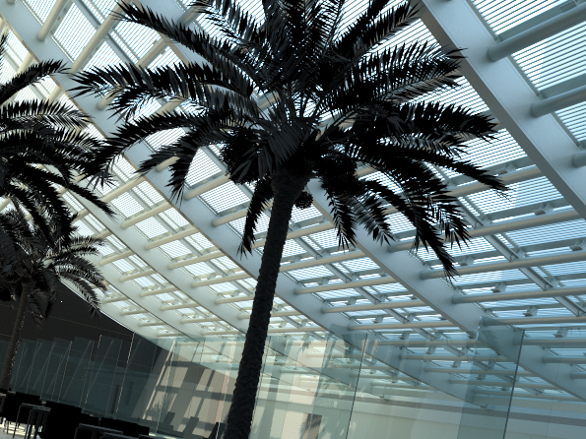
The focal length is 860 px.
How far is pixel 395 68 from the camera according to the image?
9.80 m

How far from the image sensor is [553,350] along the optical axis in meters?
7.25

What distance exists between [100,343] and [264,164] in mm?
12633

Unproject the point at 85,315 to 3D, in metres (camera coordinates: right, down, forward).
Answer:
(-9.38, 4.37, 39.48)

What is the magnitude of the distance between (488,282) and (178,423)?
6912mm

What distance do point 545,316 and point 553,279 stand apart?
1381mm

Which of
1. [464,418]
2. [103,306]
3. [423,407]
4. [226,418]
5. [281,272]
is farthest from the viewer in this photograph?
[103,306]

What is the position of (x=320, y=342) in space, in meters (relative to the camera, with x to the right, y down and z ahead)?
(0.36, 1.60, 11.26)

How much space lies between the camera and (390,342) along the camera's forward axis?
382 inches

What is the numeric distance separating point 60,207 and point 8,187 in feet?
4.33

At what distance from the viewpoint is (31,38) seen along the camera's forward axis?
21.3m

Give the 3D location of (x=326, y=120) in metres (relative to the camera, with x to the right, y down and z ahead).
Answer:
(0.62, -1.73, 16.04)

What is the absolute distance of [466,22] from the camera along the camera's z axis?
37.5 ft

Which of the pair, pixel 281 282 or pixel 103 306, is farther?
pixel 103 306

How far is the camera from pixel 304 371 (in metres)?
11.4

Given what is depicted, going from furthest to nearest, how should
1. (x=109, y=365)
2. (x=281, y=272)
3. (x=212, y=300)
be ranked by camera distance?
(x=212, y=300)
(x=281, y=272)
(x=109, y=365)

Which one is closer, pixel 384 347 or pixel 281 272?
pixel 384 347

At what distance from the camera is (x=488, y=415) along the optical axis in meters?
7.41

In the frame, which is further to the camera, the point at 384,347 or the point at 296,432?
the point at 296,432

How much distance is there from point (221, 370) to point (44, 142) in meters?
4.38

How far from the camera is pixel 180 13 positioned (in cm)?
1638

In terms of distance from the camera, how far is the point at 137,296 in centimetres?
3390

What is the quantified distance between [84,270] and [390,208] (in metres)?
13.9
